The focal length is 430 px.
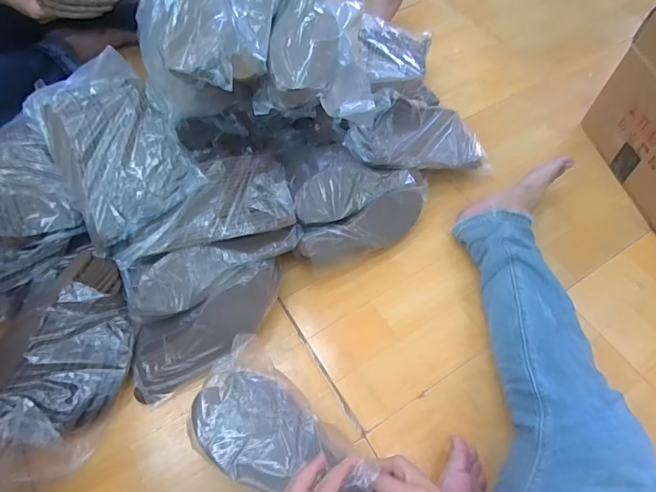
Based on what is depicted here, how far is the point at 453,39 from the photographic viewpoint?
3.577ft

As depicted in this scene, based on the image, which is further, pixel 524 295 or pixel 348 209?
pixel 348 209

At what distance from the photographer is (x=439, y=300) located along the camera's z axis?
27.81 inches

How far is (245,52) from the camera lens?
483mm

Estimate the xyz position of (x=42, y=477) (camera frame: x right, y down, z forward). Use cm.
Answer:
(-37.4, 30.3, 56.4)

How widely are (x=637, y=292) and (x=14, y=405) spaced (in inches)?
36.85

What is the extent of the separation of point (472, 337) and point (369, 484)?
33.2cm

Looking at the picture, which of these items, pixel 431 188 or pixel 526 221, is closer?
pixel 526 221

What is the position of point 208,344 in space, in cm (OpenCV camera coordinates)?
(-16.9, 14.0, 61.0)

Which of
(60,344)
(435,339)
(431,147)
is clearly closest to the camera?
(60,344)

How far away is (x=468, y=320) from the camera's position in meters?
0.69

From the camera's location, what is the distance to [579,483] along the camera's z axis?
0.44 meters

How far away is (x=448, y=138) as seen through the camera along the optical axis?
80.9 cm

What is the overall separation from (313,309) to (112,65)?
511mm

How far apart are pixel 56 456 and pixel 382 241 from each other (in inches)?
21.88

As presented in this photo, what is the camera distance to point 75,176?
0.61 m

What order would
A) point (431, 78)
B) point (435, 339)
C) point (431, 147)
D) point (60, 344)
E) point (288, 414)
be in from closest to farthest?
point (288, 414), point (60, 344), point (435, 339), point (431, 147), point (431, 78)

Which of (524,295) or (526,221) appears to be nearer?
(524,295)

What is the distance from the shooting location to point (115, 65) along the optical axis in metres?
0.69

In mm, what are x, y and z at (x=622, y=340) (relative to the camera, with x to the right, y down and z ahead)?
(461, 148, 674)

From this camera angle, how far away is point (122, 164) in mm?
605

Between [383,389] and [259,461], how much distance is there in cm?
22.6

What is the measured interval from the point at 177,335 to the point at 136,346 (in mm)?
71
